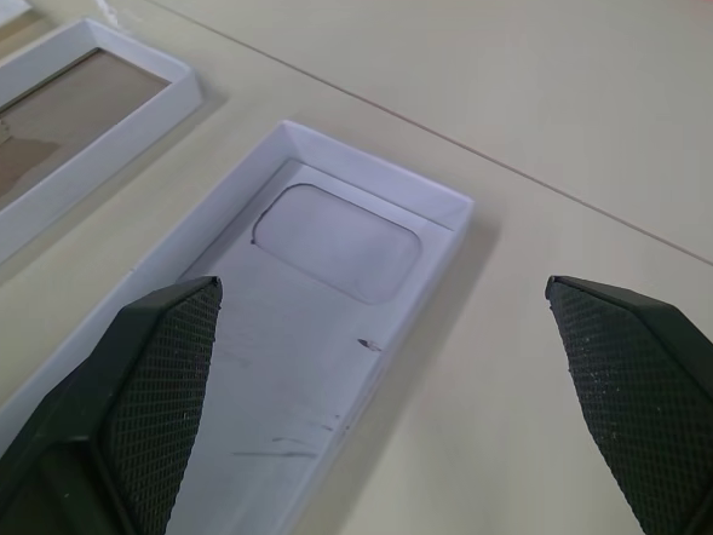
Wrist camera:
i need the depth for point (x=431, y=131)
The camera is 10.4 inches from point (x=431, y=131).
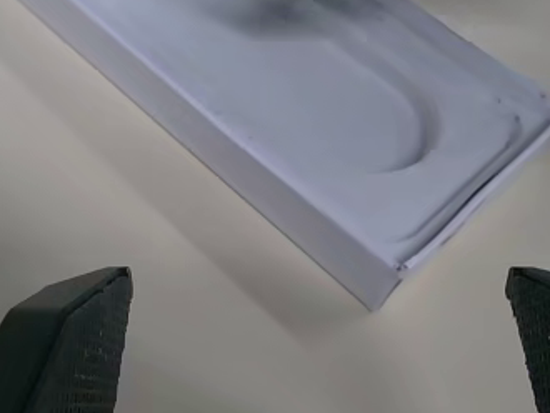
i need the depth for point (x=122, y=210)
The camera is 7.3 inches from point (x=122, y=210).
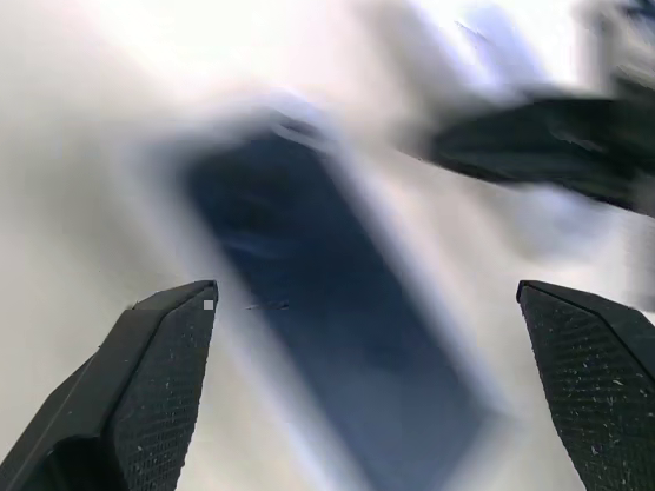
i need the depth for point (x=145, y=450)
The camera is 2.6 inches from point (x=145, y=450).
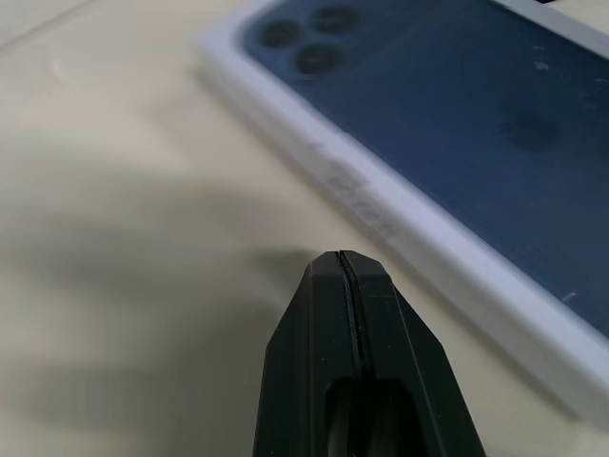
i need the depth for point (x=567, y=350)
The camera is 3.1 inches from point (x=567, y=350).
